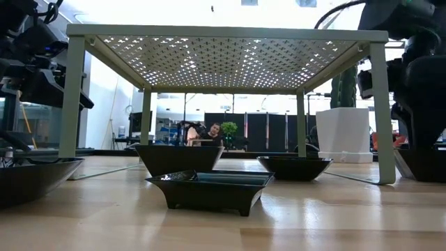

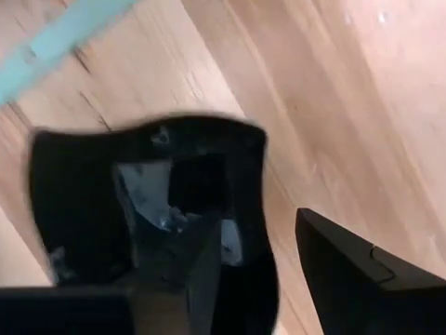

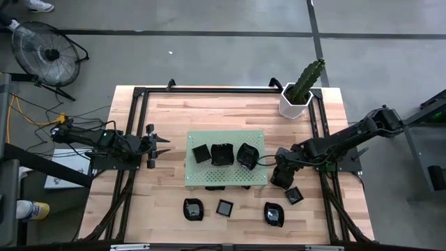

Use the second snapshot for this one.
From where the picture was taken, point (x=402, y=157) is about 12 cm away.
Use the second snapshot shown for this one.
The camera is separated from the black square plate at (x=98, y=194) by 14 cm.
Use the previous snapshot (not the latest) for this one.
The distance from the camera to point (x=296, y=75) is 12 cm.
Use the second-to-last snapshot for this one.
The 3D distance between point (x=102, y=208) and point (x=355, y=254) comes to 11 cm.
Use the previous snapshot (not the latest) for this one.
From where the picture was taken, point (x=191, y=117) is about 13 cm away.
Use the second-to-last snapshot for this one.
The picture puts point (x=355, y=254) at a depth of 7 cm.
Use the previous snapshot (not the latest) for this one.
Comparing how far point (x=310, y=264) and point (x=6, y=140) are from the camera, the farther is point (x=6, y=140).
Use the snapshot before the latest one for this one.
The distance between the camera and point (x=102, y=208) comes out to 14 cm.
